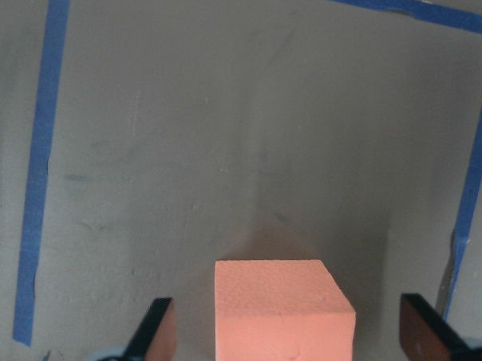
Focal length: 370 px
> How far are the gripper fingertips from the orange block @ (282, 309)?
0.2 inches
